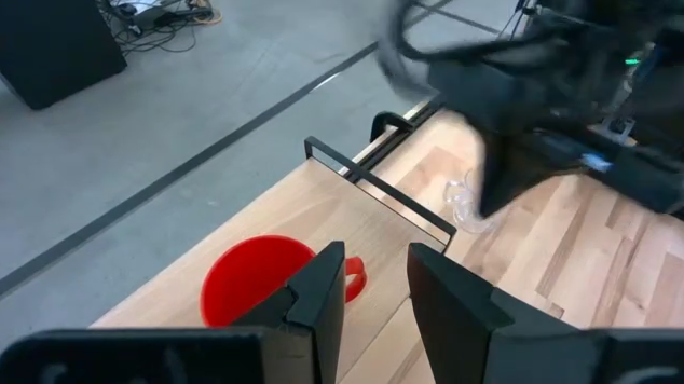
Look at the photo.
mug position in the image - (262, 280)
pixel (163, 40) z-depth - 8.1 ft
